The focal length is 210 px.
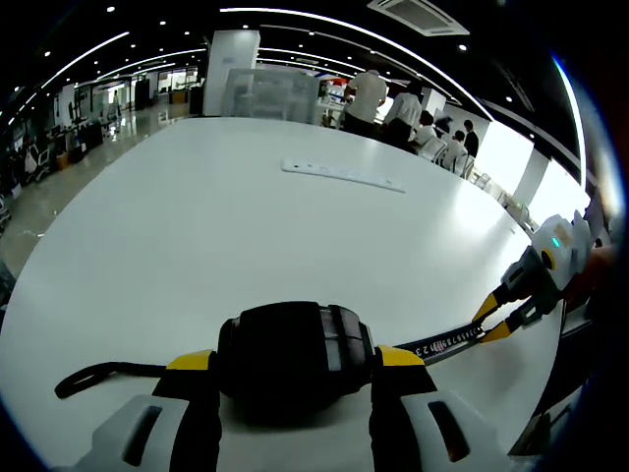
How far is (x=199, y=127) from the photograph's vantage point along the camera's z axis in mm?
540

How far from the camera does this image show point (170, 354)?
12.0 cm

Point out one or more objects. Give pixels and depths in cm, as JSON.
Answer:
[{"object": "black tape measure case", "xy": [295, 349], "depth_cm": 7.1}]

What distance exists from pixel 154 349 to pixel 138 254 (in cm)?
11.2

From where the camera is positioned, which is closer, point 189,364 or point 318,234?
point 189,364

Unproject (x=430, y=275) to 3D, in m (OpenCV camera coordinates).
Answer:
(0.165, 0.035, 0.233)

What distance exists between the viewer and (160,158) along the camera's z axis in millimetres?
342

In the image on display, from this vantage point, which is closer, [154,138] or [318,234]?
[318,234]

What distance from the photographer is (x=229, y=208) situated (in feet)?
0.83

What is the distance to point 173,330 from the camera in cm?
13.4

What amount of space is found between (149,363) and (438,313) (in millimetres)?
283

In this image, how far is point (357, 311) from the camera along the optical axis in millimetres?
181

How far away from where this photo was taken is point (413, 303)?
197mm

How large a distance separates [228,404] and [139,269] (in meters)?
0.15

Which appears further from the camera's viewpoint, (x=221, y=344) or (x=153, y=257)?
(x=153, y=257)

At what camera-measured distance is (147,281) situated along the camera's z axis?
0.16m

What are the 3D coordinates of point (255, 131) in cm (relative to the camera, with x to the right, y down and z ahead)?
(-14.5, -35.1, 54.2)

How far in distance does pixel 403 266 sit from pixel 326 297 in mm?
114
